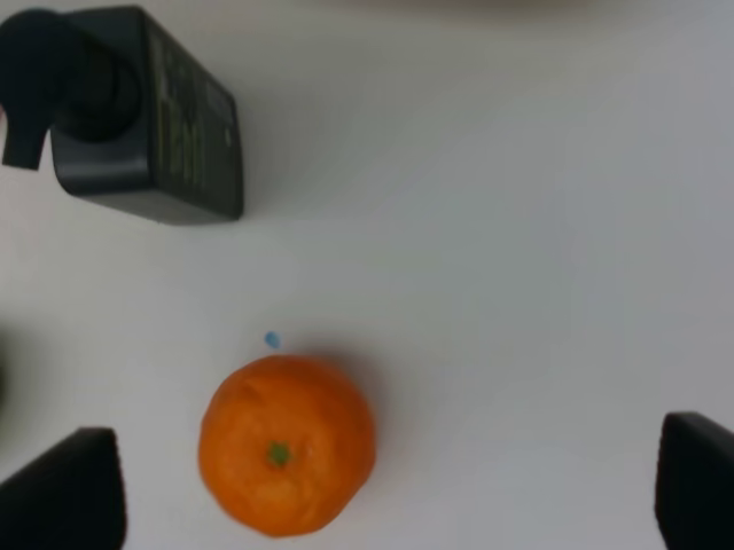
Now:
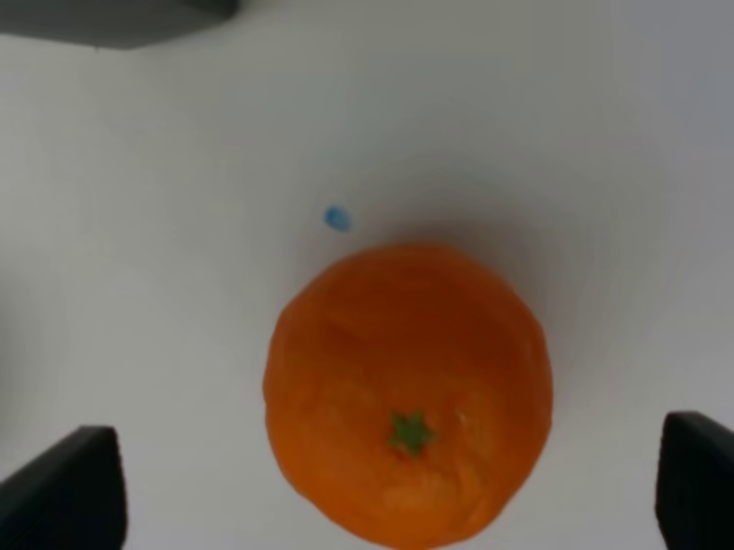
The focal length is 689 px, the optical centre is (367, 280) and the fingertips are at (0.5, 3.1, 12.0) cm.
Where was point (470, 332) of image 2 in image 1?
[324, 404]
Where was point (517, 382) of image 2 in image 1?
[346, 435]
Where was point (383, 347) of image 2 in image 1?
[271, 402]
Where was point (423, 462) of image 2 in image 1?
[283, 473]
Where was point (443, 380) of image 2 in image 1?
[300, 424]
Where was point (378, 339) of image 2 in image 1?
[269, 398]
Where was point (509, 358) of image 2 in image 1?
[344, 421]
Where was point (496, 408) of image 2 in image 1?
[328, 445]
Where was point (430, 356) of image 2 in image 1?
[297, 411]
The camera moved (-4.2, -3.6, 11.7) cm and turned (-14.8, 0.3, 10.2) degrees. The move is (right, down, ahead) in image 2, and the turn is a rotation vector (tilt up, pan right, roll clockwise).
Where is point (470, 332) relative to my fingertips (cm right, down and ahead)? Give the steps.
In image 1: (324, 404)
Lens distortion: small
Without the rotation = (324, 404) rotated by (14.8, -0.3, -10.2) degrees = (328, 231)
Parallax in x = 328 - 470 = -142 px
Pixels from centre = 328 - 367 = -39 px
Depth = (focal length · move right - pixels from centre · move ahead) / parallax = (689 · (-4.2) - (-39) · 11.7) / (-142) = (-2893.8 - (-456.3)) / (-142) = -2437.5 / (-142) = 17.2 cm
Right of the camera = (x - centre x) · depth / focal length = (470 - 367) · 17.2 / 689 = 2.6 cm
Down from the camera = (y - centre y) · depth / focal length = (332 - 280) · 17.2 / 689 = 1.3 cm
From the fingertips = (right, down, depth) - fingertips = (2.6, 1.3, 17.2) - (0.5, 3.1, 12.0) = (2.1, -1.8, 5.2) cm
Would the fingertips close on that exact spot? no
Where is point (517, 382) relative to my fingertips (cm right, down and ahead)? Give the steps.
In image 1: (346, 435)
Lens distortion: small
Without the rotation = (346, 435) rotated by (14.8, -0.3, -10.2) degrees = (354, 257)
Parallax in x = 354 - 517 = -163 px
Pixels from centre = 354 - 367 = -13 px
Depth = (focal length · move right - pixels from centre · move ahead) / parallax = (689 · (-4.2) - (-13) · 11.7) / (-163) = (-2893.8 - (-152.1)) / (-163) = -2741.7 / (-163) = 16.8 cm
Right of the camera = (x - centre x) · depth / focal length = (517 - 367) · 16.8 / 689 = 3.7 cm
Down from the camera = (y - centre y) · depth / focal length = (382 - 280) · 16.8 / 689 = 2.5 cm
From the fingertips = (right, down, depth) - fingertips = (3.7, 2.5, 16.8) - (0.5, 3.1, 12.0) = (3.2, -0.6, 4.8) cm
Would the fingertips close on that exact spot? no
